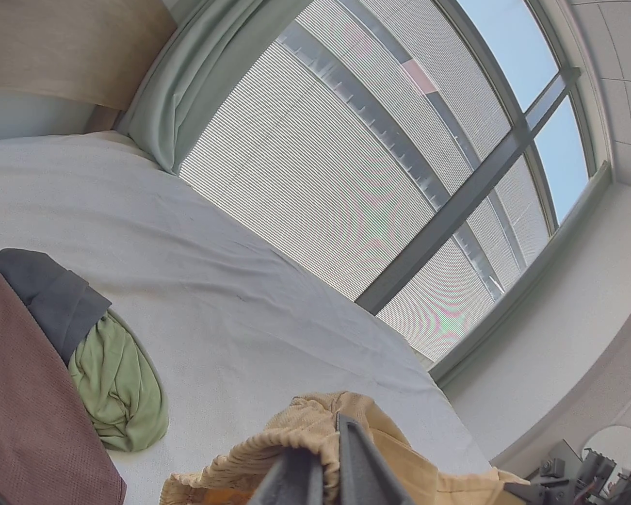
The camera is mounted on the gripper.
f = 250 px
The actual distance between the point at 505,444 and the point at 426,290 is close to one thousand three hundred thirty millimetres.
The actual distance between the point at 110,165 and the point at 200,145 is close to four hundred eighty-five millimetres.
The actual distance between the point at 267,159 and the point at 180,270 is close to seven hundred ninety-nine millimetres.
The estimated depth of the point at 180,270 from the camera is four hundred sixty-eight millimetres.
The depth of the point at 426,290 is one thousand five hundred seventy-two millimetres.
